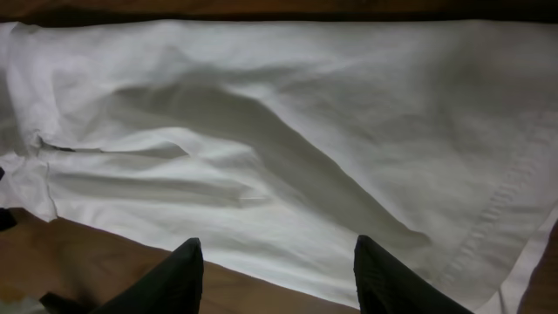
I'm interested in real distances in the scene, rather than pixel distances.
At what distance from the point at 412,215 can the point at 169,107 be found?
0.563 feet

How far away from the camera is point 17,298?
2.816 feet

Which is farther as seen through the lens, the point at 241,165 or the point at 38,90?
the point at 38,90

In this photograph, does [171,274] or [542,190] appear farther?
[542,190]

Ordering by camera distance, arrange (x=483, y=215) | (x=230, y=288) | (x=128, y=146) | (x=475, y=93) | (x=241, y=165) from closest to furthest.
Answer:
(x=475, y=93)
(x=483, y=215)
(x=241, y=165)
(x=128, y=146)
(x=230, y=288)

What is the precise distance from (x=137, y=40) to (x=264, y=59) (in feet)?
0.294

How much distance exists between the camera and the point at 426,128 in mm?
137

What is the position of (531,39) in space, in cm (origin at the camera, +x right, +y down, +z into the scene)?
(9.7, -4.4, 10.6)

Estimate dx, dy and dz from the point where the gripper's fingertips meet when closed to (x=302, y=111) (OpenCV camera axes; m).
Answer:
(0.015, -0.060, 0.062)

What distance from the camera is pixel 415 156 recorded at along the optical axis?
0.146m

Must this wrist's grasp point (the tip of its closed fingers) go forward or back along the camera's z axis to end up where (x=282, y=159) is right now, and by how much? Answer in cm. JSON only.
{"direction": "forward", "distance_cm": 8.4}

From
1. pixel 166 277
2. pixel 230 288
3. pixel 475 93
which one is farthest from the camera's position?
pixel 230 288

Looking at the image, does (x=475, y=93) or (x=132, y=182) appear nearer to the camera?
(x=475, y=93)

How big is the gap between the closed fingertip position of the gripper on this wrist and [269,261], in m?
0.154

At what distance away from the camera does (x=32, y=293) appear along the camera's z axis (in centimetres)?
71.7

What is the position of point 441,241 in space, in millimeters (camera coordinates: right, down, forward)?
(96, 49, 162)

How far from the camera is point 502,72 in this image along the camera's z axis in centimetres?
11.5

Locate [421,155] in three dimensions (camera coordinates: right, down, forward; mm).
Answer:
(74, 0, 144)

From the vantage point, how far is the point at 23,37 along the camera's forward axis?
227 mm

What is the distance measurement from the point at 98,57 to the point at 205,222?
0.149 metres

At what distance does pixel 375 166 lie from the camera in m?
0.157

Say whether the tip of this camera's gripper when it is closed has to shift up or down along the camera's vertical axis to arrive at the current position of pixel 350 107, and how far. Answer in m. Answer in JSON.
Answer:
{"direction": "up", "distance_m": 0.060}

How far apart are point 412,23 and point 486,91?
0.043 meters

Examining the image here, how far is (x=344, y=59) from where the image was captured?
5.38 inches

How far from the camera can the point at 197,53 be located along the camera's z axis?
0.169 m

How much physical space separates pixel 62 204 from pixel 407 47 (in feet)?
1.217

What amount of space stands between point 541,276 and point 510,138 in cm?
8.3
